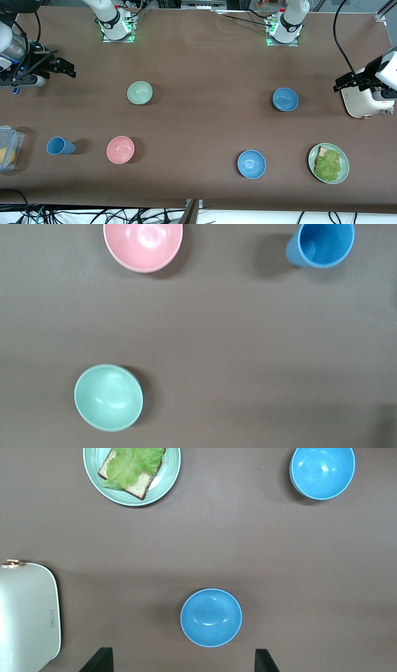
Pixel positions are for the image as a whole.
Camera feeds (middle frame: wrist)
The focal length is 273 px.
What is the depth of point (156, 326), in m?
0.545
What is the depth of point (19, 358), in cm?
57.1
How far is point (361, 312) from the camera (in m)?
0.522
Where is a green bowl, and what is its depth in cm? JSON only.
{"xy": [107, 397], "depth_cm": 57.6}
